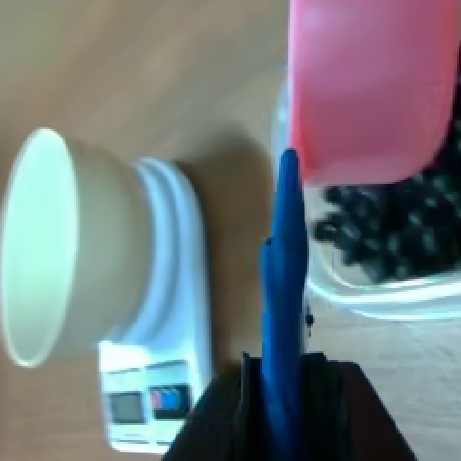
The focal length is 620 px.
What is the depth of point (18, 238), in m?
0.502
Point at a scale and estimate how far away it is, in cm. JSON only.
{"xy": [156, 351], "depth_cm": 44.4}
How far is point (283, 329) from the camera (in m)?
0.083
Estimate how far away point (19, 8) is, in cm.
71.9
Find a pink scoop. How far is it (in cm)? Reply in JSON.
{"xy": [374, 0], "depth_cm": 12.6}
